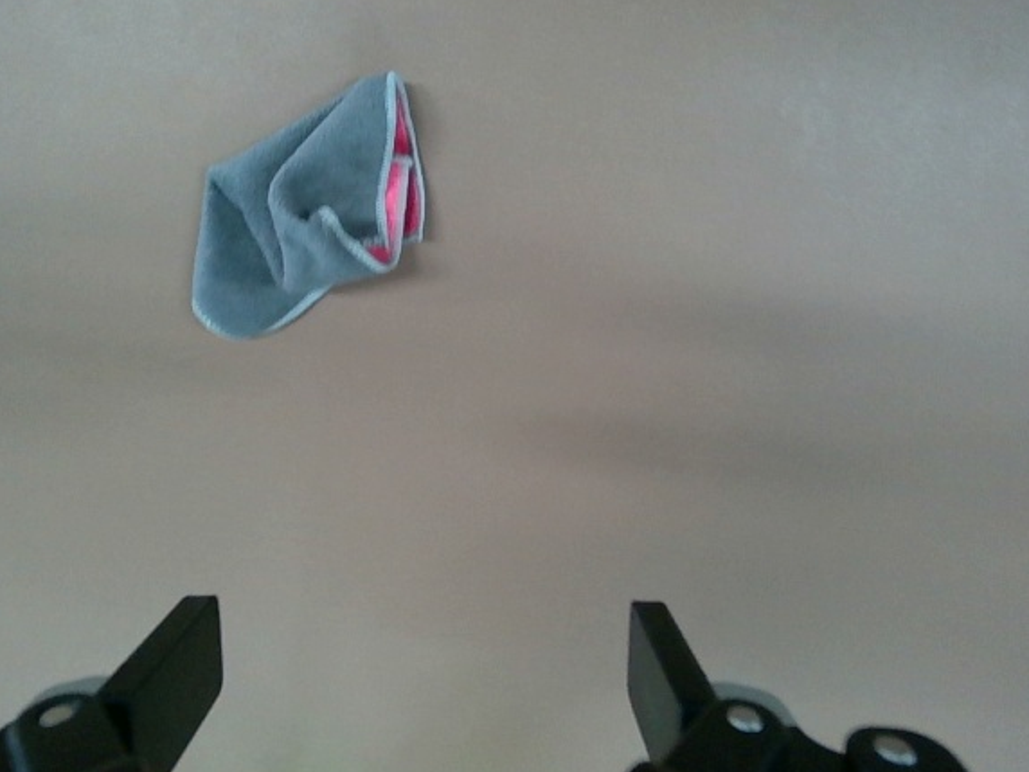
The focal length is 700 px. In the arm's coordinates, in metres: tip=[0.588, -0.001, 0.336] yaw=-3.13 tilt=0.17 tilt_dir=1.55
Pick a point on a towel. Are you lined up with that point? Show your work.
Towel: at (315, 209)
Where the gripper would land: (459, 312)
Offset right in the image ≈ -0.084 m
Offset up in the image ≈ 0.075 m
Image right, in the arm's axes = (cos(yaw), sin(yaw)) = (cos(-3.13), sin(-3.13)) = (-1.000, -0.012)
Image up, in the arm's axes = (-sin(yaw), cos(yaw)) = (0.012, -1.000)
Move = offset right × image right + offset up × image up = -0.084 × (-1.000, -0.012) + 0.075 × (0.012, -1.000) = (0.085, -0.074) m
New position = tip + move = (0.588, -0.001) + (0.085, -0.074) = (0.673, -0.075) m
Distance to move = √(0.085² + (-0.074)²) = 0.113 m
Lined up (within 0.02 m)? 0.113 ≥ 0.02, so no
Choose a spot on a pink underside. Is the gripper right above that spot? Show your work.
Pink underside: at (403, 218)
Where the gripper would land: (459, 312)
Offset right in the image ≈ -0.034 m
Offset up in the image ≈ 0.066 m
Image right, in the arm's axes = (cos(yaw), sin(yaw)) = (cos(-3.13), sin(-3.13)) = (-1.000, -0.012)
Image up, in the arm's axes = (-sin(yaw), cos(yaw)) = (0.012, -1.000)
Move = offset right × image right + offset up × image up = -0.034 × (-1.000, -0.012) + 0.066 × (0.012, -1.000) = (0.035, -0.066) m
New position = tip + move = (0.588, -0.001) + (0.035, -0.066) = (0.623, -0.067) m
Distance to move = √(0.035² + (-0.066)²) = 0.075 m
Lined up (within 0.02 m)? 0.075 ≥ 0.02, so no
